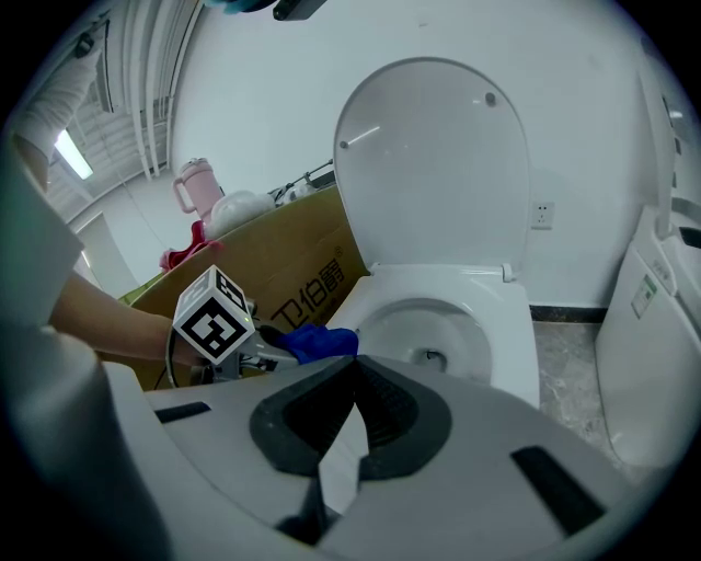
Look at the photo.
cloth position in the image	[320, 343]
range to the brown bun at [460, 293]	No brown bun in this image
